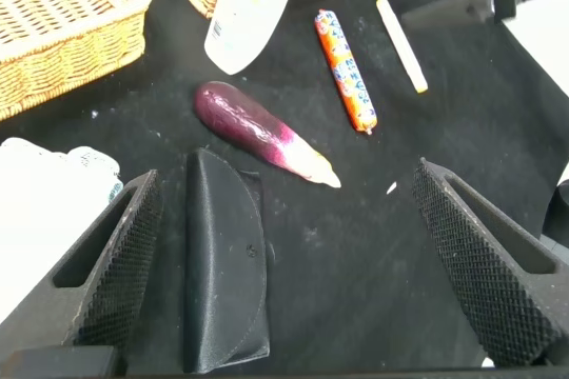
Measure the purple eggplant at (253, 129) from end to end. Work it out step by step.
Actual size ≈ 17.6 cm
Edge pixels: (197, 92), (340, 187)
Size in the image = √((340 - 197)² + (187 - 92)²) = 172 px
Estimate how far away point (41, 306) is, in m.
0.071
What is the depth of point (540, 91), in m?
0.582
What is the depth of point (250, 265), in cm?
27.0
